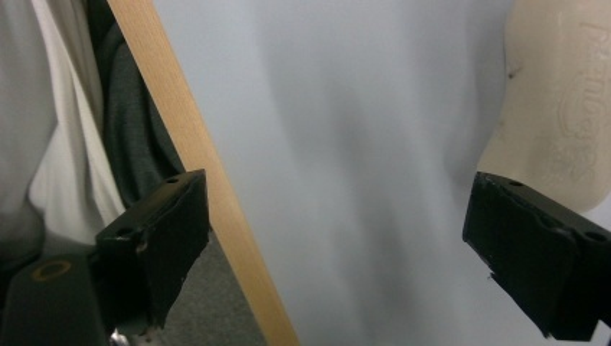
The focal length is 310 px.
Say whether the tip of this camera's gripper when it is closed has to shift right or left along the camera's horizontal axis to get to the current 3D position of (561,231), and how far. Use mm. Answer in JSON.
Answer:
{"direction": "right", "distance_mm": 45}

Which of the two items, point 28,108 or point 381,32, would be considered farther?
point 28,108

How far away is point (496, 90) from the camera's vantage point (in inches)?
5.72

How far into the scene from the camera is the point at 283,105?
160 millimetres

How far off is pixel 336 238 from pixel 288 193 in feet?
0.122

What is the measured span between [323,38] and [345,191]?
0.077m

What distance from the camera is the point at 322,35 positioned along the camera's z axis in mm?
148

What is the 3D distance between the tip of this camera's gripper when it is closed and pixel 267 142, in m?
0.066

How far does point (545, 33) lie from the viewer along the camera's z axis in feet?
0.370

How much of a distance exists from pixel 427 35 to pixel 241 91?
9.3 centimetres

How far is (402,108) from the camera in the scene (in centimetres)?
15.3

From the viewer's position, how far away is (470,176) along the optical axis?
158mm

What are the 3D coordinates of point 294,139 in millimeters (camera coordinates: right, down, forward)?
(-5, -18, 164)

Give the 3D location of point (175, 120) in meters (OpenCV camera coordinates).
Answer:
(-0.071, -0.030, 0.173)

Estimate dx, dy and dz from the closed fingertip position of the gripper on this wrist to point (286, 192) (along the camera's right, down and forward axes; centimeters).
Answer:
(-1.9, 0.2, 6.1)

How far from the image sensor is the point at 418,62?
14.6cm

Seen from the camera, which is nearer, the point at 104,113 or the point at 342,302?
the point at 342,302

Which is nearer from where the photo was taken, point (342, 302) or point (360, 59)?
point (360, 59)

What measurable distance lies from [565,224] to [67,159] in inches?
10.50

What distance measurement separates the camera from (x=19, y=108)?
0.197 meters

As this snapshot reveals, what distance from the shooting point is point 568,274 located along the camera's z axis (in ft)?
0.203

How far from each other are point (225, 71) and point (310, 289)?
0.133 m

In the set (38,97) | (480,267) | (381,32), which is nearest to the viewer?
(381,32)

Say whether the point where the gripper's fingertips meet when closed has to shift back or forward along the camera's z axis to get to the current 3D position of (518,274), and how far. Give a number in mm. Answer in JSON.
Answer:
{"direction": "back", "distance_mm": 37}

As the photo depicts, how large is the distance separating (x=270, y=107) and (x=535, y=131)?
0.116m

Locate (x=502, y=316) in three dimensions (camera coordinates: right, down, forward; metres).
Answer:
(0.114, 0.082, 0.178)

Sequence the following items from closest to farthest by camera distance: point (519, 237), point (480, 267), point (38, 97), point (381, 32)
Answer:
point (519, 237), point (381, 32), point (480, 267), point (38, 97)
